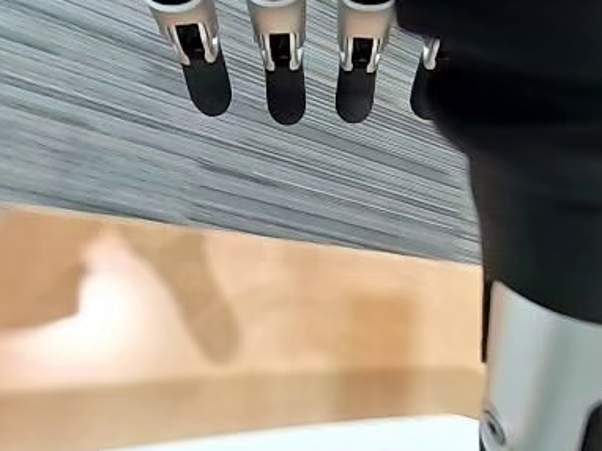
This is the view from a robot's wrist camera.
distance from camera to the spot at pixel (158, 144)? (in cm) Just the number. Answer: 64.5
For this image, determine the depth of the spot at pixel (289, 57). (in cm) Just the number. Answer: 18.1
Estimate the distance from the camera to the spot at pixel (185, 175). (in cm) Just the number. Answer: 65.6
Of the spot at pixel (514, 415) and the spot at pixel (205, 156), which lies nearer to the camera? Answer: spot at pixel (514, 415)
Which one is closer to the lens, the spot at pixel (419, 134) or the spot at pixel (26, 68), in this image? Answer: spot at pixel (26, 68)
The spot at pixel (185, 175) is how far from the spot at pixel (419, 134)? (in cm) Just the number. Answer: 40.3
